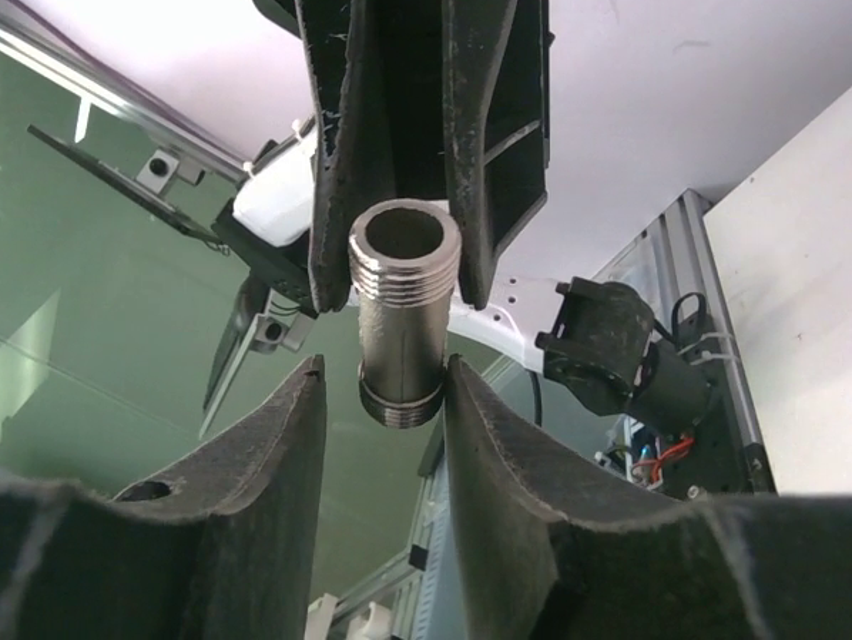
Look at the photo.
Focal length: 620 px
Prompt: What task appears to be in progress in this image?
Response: A threaded metal pipe fitting appears to be being passed between two robotic grippers.

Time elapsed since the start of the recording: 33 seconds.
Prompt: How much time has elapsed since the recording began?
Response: The elapsed time is 33 seconds.

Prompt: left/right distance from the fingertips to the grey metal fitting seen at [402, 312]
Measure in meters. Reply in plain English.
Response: I'd say 0.003 metres right.

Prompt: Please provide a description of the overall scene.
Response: A silver metal tube with threaded ends is positioned between two pairs of dark gripper jaws, one pair at the top and one at the bottom of the image. Behind them are white and black robotic equipment, metal framing and a green surface. A pale ceiling or panel and some exposed wires are also visible.

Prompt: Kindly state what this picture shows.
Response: The picture shows a threaded silver metal tube between dark gripper jaws, with robotic equipment and metal framing in the background.

